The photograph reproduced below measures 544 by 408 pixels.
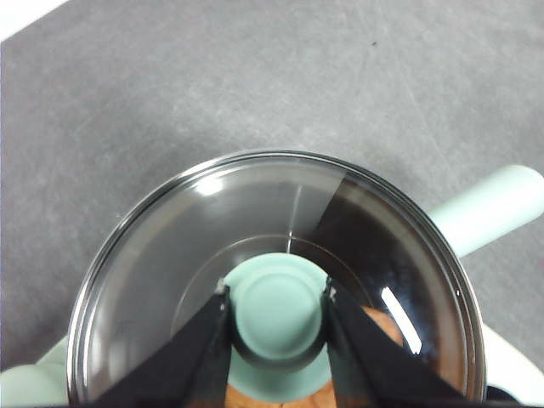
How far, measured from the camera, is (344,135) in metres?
0.356

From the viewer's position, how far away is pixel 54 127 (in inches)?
14.11

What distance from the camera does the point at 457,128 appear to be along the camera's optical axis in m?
0.360

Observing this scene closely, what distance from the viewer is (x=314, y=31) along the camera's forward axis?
40.4cm

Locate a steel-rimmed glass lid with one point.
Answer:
[169, 255]

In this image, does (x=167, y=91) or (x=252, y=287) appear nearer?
(x=252, y=287)

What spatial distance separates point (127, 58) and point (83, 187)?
14.4 cm

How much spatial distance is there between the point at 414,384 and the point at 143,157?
32.1 cm

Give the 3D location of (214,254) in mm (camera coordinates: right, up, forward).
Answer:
(-31, -24, 184)

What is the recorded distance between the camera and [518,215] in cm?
20.7

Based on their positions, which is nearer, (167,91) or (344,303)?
(344,303)

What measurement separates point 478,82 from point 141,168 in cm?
33.1

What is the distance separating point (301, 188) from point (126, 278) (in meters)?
0.087

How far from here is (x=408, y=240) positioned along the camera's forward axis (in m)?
0.173

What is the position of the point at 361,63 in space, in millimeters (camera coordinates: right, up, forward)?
(84, 142, 389)

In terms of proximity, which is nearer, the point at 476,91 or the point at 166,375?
the point at 166,375

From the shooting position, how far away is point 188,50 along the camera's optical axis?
394 mm

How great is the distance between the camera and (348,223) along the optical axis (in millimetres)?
182
